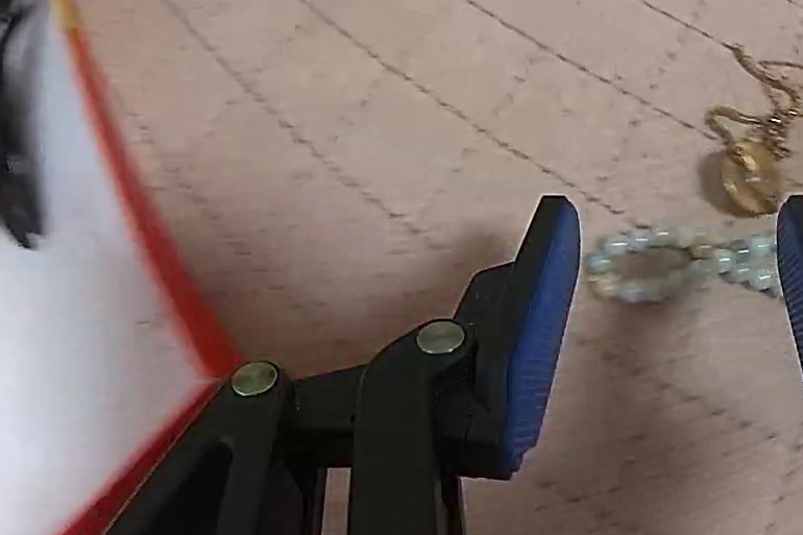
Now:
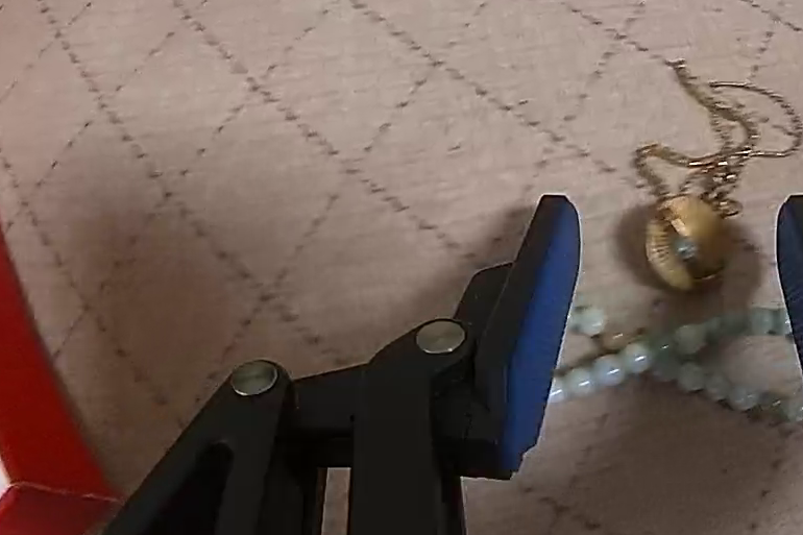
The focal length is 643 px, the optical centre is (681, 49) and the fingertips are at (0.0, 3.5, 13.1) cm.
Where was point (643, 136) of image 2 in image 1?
[713, 100]
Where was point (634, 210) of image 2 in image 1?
[710, 154]
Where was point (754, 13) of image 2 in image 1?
[792, 7]
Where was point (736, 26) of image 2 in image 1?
[779, 17]
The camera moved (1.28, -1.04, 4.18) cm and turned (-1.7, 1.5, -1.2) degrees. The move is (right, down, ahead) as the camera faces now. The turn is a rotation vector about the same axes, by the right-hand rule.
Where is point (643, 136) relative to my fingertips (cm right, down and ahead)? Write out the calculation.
In image 1: (713, 100)
Lens distortion: small
With the camera's turn undone = (713, 100) rotated by (1.7, -1.5, 1.2) degrees = (695, 81)
Shift in y = 81 − 136 = -55 px
Pixels from centre = 81 − 49 = 32 px
Depth = (focal length × move down − pixels from centre × move ahead) / shift = (643 × (-1.04) − 32 × 4.18) / (-55) = (-668.72 − 133.76) / (-55) = -802.48 / (-55) = 14.6 cm
Right of the camera = (x − centre x) × depth / focal length = (643 − 681) × 14.6 / 643 = -0.9 cm
Down from the camera = (y − centre y) × depth / focal length = (136 − 49) × 14.6 / 643 = 2.0 cm
Offset = (right, down, depth) − fingertips = (-0.9, 2.0, 14.6) − (0.0, 3.5, 13.1) = (-0.9, -1.5, 1.5) cm
Between the fingers? no
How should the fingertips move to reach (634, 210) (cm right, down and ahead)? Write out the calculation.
In image 1: (710, 154)
Lens distortion: small
With the camera's turn undone = (710, 154) rotated by (1.7, -1.5, 1.2) degrees = (691, 135)
Shift in y = 135 − 210 = -75 px
Pixels from centre = 135 − 49 = 86 px
Depth = (focal length × move down − pixels from centre × move ahead) / shift = (643 × (-1.04) − 86 × 4.18) / (-75) = (-668.72 − 359.48) / (-75) = -1028.2 / (-75) = 13.7 cm
Right of the camera = (x − centre x) × depth / focal length = (634 − 681) × 13.7 / 643 = -1.0 cm
Down from the camera = (y − centre y) × depth / focal length = (210 − 49) × 13.7 / 643 = 3.4 cm
Offset = (right, down, depth) − fingertips = (-1.0, 3.4, 13.7) − (0.0, 3.5, 13.1) = (-1.0, -0.1, 0.6) cm
Between the fingers? maybe
